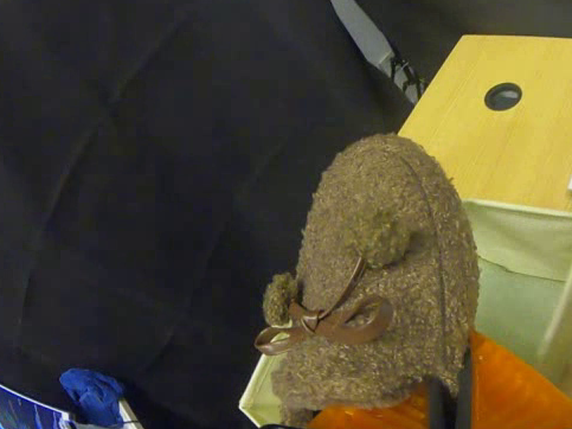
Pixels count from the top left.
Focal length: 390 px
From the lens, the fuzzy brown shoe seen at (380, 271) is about 0.125 m away.
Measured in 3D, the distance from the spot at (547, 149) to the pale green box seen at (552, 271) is 0.200 m.
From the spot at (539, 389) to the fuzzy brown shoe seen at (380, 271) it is 0.066 m.
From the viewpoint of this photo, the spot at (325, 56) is 0.875 m away.
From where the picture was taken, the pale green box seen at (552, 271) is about 0.290 m away.
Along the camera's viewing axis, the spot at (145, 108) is 0.743 m out.
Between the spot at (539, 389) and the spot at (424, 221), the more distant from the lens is the spot at (424, 221).
